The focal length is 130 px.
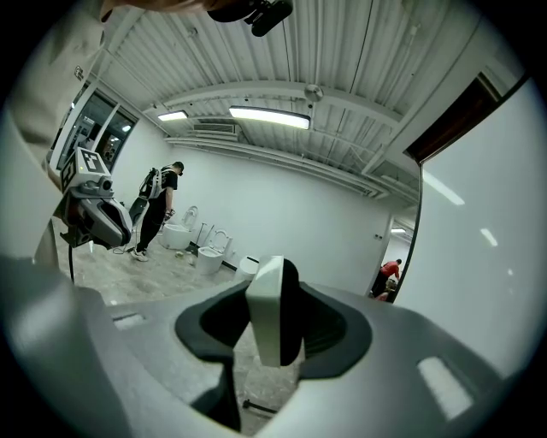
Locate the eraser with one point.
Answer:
(266, 299)

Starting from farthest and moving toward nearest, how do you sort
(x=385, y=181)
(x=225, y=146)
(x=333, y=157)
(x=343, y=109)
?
(x=225, y=146) → (x=333, y=157) → (x=385, y=181) → (x=343, y=109)

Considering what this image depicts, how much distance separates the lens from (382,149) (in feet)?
4.070

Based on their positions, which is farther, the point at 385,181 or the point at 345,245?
the point at 345,245

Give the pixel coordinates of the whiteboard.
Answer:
(487,222)

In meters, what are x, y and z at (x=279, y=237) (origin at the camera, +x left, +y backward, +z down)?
(-0.106, -2.569, 0.394)

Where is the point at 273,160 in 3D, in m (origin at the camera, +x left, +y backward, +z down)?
(0.017, -2.748, -1.292)

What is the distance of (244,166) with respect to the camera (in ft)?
9.592

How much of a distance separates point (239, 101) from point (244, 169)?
4.840 ft

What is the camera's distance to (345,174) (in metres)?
2.076

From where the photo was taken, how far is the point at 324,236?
2444 mm

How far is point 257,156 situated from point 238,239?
6.442 feet

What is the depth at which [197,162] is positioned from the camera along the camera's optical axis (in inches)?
126.23

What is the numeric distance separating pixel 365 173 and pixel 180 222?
3.843 metres

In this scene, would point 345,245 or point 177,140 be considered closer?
point 345,245

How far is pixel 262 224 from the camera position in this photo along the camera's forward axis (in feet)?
8.709

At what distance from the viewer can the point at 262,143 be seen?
276.6cm

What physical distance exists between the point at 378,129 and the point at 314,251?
2291mm

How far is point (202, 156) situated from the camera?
126.22 inches
